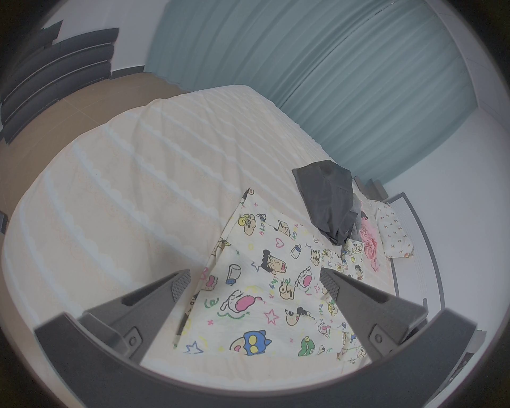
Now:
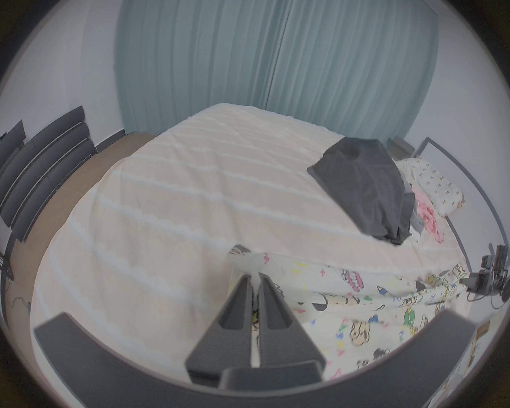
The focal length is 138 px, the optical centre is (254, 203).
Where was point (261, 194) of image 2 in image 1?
[259, 170]
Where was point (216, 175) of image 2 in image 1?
[233, 146]
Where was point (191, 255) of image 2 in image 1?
[211, 186]
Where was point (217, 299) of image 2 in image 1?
[222, 214]
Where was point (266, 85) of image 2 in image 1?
[290, 88]
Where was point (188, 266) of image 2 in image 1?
[208, 191]
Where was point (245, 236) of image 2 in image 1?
[244, 189]
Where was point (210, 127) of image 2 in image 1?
[234, 106]
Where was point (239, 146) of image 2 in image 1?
[252, 132]
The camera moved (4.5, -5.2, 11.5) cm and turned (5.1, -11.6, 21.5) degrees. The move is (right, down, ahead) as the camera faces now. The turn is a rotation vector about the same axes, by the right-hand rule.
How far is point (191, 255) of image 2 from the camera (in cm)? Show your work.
In image 1: (211, 186)
Lens distortion: too large to triangulate
Depth by eye ~ 15.6 cm
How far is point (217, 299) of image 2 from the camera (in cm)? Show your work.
In image 1: (222, 214)
Lens distortion: too large to triangulate
Depth by eye ~ 12.8 cm
